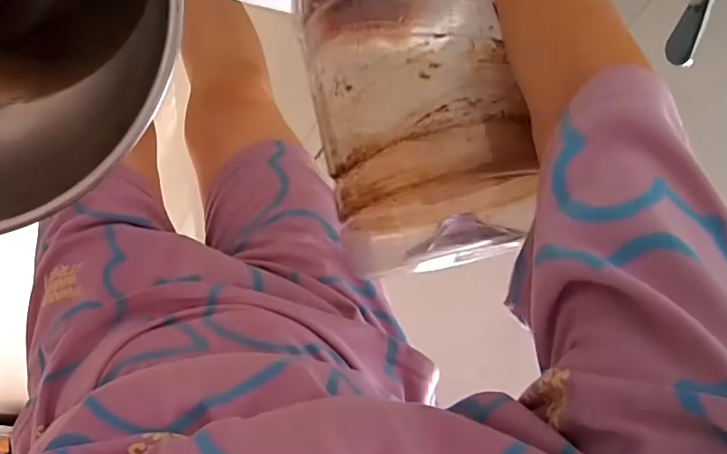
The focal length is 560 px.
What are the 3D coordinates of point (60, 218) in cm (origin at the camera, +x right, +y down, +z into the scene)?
(-29.6, -0.9, 48.6)

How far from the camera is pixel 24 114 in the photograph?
341 mm

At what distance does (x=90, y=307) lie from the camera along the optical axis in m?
0.422

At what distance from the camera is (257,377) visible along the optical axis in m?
0.287

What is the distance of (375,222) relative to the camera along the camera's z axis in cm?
48.3

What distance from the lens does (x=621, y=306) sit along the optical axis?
0.201m

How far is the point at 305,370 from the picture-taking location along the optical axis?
30.7 centimetres

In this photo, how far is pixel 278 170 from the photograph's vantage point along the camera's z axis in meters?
0.557

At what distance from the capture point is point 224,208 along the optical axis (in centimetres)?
54.9

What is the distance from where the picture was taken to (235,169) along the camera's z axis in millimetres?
560
